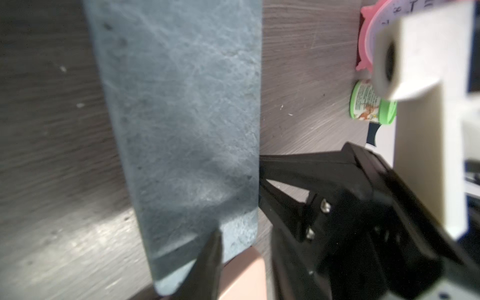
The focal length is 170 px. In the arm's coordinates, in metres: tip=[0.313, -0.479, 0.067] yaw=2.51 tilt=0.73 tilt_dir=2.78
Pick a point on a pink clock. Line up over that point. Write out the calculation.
Pink clock: at (384, 19)
Spot straight below the gripper: (203, 201)
Offset right in the picture ≈ 0.256 m
Offset up in the picture ≈ 0.159 m
Picture right, in the arm's axes = (cos(yaw), sin(yaw)) = (cos(2.51), sin(2.51)) = (-0.807, 0.590)
Picture up, in the arm's axes = (-sin(yaw), cos(yaw)) = (-0.590, -0.807)
Move = offset right × picture right + offset up × picture up = 0.256 × (-0.807, 0.590) + 0.159 × (-0.590, -0.807) = (-0.300, 0.023) m
New position = tip + move = (0.313, -0.479) + (-0.300, 0.023) = (0.013, -0.456) m
Distance to move = √((-0.300)² + 0.023²) = 0.301 m
Lined up already (within 0.02 m)? 0.301 ≥ 0.02, so no
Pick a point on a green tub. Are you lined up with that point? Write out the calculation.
Green tub: at (363, 102)
Spot straight below the gripper: (203, 201)
Offset right in the picture ≈ 0.269 m
Offset up in the picture ≈ 0.059 m
Picture right, in the arm's axes = (cos(yaw), sin(yaw)) = (cos(2.51), sin(2.51)) = (-0.807, 0.590)
Picture up, in the arm's axes = (-sin(yaw), cos(yaw)) = (-0.590, -0.807)
Move = offset right × picture right + offset up × picture up = 0.269 × (-0.807, 0.590) + 0.059 × (-0.590, -0.807) = (-0.252, 0.111) m
New position = tip + move = (0.313, -0.479) + (-0.252, 0.111) = (0.061, -0.368) m
Distance to move = √((-0.252)² + 0.111²) = 0.275 m
Lined up (within 0.02 m)? 0.275 ≥ 0.02, so no
